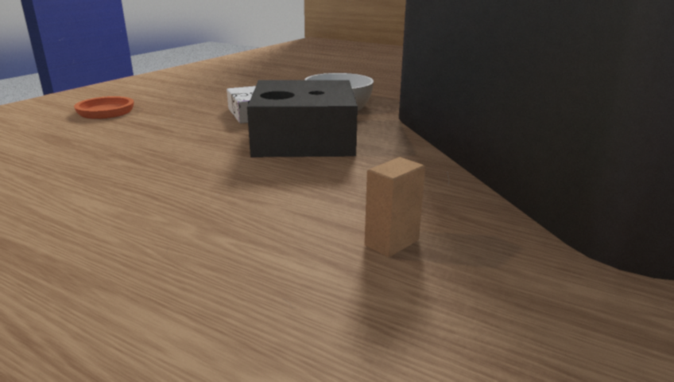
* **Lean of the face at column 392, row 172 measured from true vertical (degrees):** 90°
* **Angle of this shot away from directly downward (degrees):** 65°
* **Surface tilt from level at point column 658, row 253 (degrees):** 90°
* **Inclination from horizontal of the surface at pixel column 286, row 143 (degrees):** 90°
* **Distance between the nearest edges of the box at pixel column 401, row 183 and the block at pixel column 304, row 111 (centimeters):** 13.4 cm
